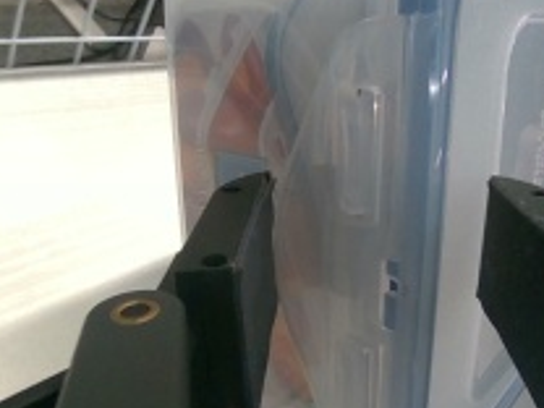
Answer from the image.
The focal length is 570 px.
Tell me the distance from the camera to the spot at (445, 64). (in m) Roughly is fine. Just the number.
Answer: 0.10
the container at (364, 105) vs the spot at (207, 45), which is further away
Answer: spot at (207, 45)
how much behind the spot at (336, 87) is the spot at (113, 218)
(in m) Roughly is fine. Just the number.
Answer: 0.34
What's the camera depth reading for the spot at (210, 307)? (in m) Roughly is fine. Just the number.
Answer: 0.08
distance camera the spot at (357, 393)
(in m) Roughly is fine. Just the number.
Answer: 0.13
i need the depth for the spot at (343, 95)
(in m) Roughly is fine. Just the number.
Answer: 0.11
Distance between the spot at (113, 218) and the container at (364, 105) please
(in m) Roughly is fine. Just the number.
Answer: 0.38
